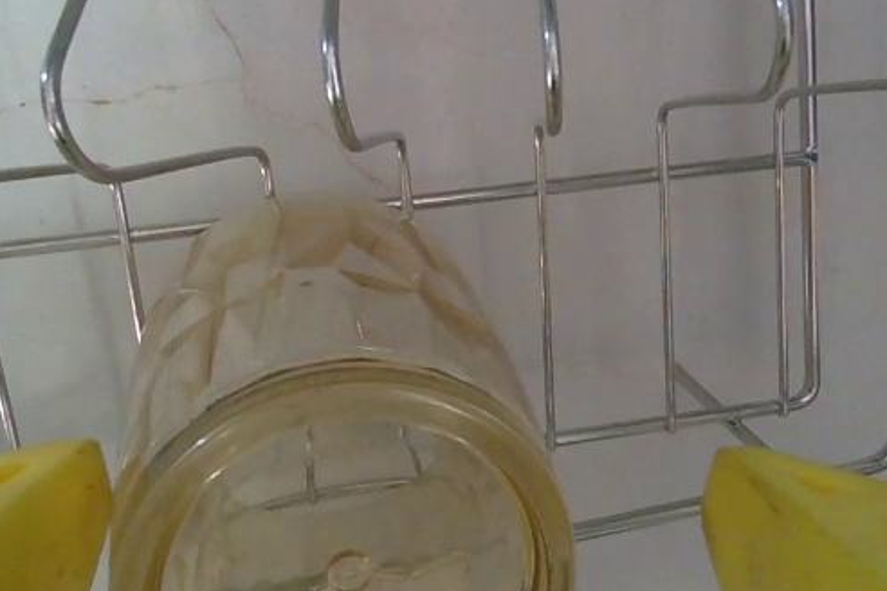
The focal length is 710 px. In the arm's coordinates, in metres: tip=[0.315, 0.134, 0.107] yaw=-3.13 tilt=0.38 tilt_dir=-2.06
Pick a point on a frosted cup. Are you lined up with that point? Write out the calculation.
Frosted cup: pixel (338, 489)
Where the gripper would land: (407, 476)
Offset right in the picture ≈ -0.010 m
Offset up in the picture ≈ 0.004 m
Picture right, in the arm's axes = (cos(yaw), sin(yaw)) = (cos(-3.13), sin(-3.13)) = (-1.000, -0.012)
Picture up, in the arm's axes = (-sin(yaw), cos(yaw)) = (0.012, -1.000)
Move = offset right × picture right + offset up × picture up = -0.010 × (-1.000, -0.012) + 0.004 × (0.012, -1.000) = (0.010, -0.004) m
Goal = tip + move = (0.315, 0.134) + (0.010, -0.004) = (0.325, 0.130) m
Distance to move = √(0.010² + (-0.004)²) = 0.011 m
Lined up (within 0.02 m)? 0.011 < 0.02, so yes
